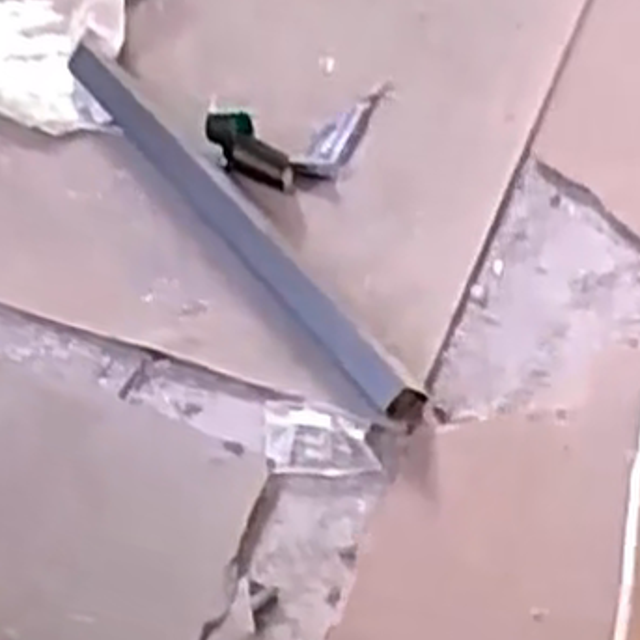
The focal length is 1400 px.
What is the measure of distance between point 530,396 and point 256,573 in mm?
215

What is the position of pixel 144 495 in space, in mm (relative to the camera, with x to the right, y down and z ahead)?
(-101, 101, 798)

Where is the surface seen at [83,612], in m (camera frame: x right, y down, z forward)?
(-0.130, 0.160, 0.751)

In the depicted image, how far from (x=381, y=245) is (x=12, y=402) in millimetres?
293

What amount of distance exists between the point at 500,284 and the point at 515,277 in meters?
0.015

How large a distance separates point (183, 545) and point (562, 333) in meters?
0.303

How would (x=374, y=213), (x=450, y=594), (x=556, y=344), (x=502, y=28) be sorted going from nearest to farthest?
(x=450, y=594), (x=556, y=344), (x=374, y=213), (x=502, y=28)

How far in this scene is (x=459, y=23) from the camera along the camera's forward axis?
48.59 inches

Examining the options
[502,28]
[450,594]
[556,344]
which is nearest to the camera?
[450,594]

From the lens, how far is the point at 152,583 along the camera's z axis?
0.760 meters

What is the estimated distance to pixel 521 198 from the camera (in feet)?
3.379

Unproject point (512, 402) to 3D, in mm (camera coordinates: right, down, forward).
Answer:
(119, 51, 875)

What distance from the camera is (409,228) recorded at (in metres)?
0.998

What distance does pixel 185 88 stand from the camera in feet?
3.533

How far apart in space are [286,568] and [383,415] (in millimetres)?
122

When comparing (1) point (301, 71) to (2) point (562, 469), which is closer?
(2) point (562, 469)

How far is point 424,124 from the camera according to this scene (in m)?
1.121

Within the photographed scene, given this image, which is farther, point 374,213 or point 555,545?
point 374,213

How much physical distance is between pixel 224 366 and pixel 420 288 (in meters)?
0.155

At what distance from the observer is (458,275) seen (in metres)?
0.965

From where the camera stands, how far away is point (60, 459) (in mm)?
808

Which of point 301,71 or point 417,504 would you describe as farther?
point 301,71

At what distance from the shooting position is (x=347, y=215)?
3.305ft
